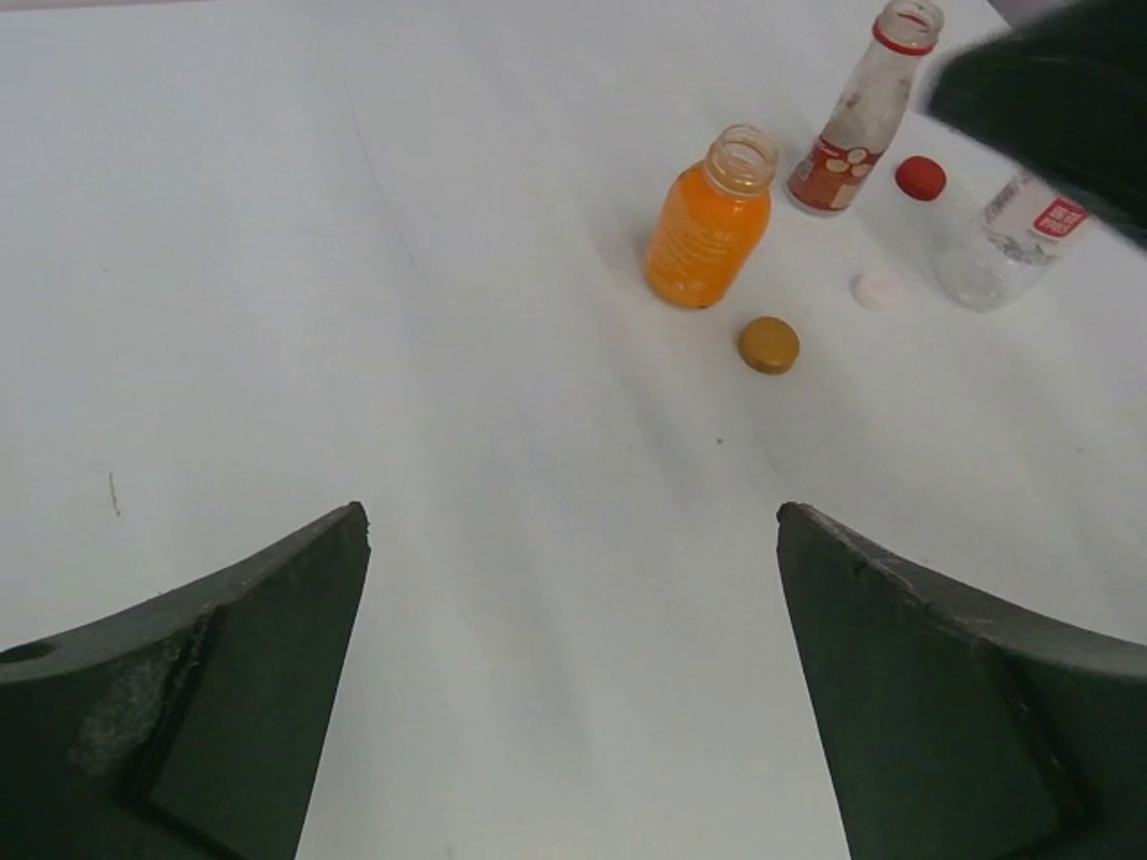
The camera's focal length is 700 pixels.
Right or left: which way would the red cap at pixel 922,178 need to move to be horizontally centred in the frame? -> Left.
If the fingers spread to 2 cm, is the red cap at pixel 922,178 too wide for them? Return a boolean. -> True
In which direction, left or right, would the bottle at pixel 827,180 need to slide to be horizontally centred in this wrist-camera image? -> Left.
